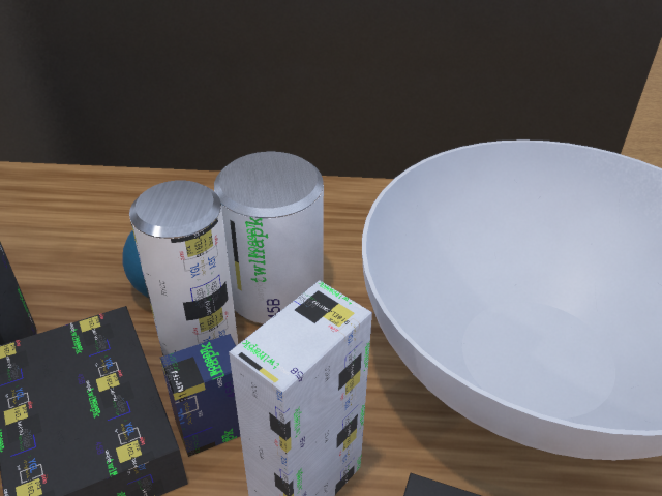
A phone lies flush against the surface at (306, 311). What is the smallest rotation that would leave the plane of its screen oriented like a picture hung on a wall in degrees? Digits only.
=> 90
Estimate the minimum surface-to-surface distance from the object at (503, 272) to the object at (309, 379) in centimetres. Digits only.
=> 2.7
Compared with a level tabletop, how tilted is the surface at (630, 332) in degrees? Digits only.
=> 35
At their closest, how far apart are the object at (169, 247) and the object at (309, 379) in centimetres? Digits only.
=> 8.4
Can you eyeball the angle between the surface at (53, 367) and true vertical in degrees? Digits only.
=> 90
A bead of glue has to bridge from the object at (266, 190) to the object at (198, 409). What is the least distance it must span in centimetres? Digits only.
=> 6.4
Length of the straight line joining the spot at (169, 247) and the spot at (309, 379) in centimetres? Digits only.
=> 12.9
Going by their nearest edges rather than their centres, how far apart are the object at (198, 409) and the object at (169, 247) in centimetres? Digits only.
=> 2.3
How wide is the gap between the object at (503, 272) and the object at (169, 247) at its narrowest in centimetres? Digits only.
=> 8.4
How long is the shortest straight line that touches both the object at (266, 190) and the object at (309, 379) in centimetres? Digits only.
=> 9.7
